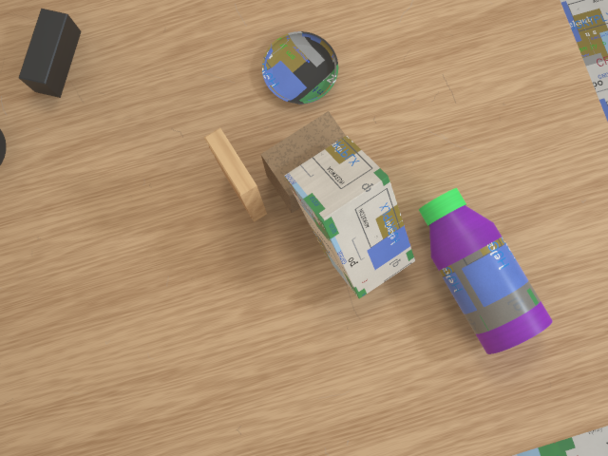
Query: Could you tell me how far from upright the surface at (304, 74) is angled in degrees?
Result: ~90°
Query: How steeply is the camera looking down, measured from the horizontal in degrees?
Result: ~81°
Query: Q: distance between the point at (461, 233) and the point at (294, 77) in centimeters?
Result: ~17.3 cm
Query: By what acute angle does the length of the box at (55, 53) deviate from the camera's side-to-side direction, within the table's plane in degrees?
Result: ~77°
